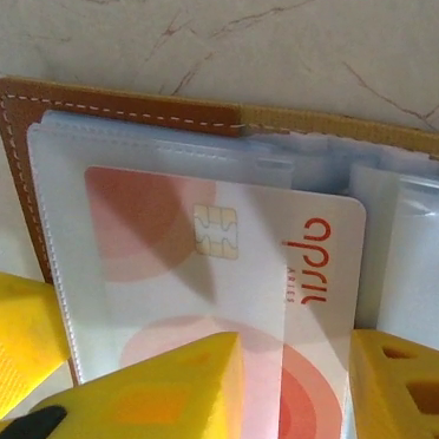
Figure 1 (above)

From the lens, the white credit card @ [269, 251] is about 9 cm away.
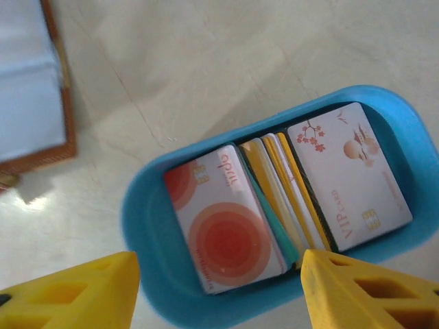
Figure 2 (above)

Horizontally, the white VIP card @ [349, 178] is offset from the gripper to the right.
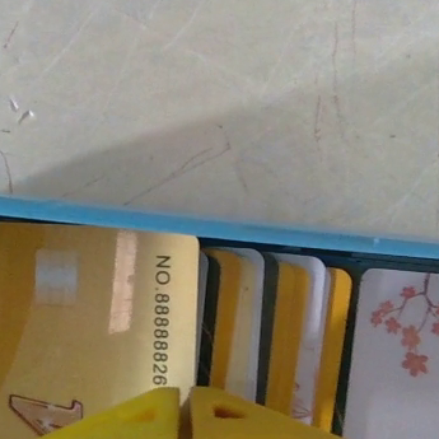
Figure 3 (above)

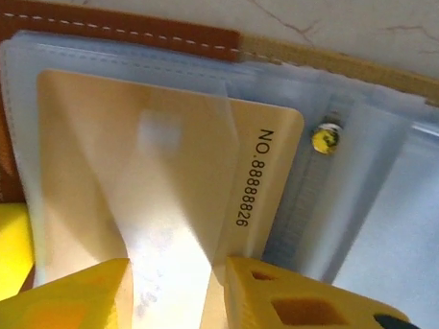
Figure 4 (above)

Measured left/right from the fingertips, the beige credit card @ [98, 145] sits 2 cm left.
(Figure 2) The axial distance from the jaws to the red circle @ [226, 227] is 7 cm.
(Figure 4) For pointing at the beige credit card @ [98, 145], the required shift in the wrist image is up.
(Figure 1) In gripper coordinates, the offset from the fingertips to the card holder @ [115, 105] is 4 cm left, 5 cm up and 2 cm forward.
